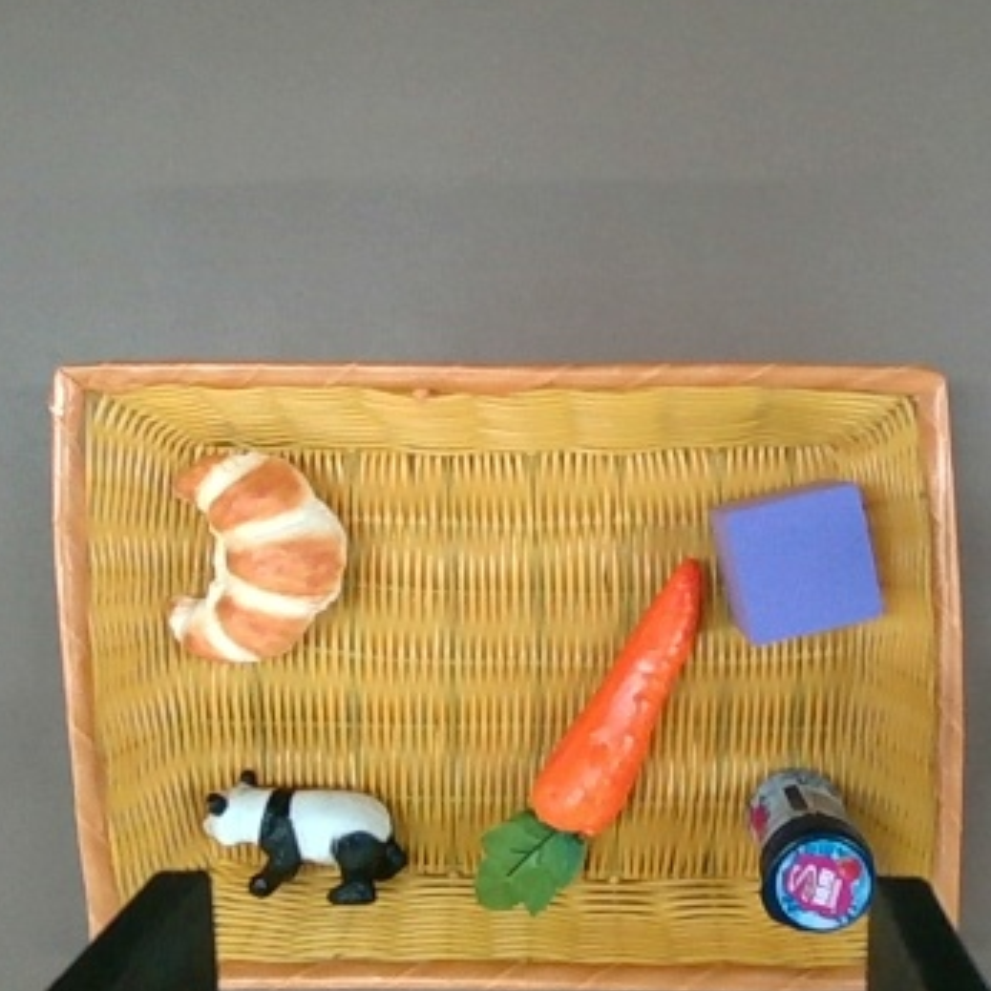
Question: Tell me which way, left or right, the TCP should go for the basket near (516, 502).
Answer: left

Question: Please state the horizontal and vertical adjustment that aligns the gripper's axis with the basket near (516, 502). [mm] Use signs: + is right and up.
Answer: (-37, 38)

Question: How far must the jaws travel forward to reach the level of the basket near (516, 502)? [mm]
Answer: 390

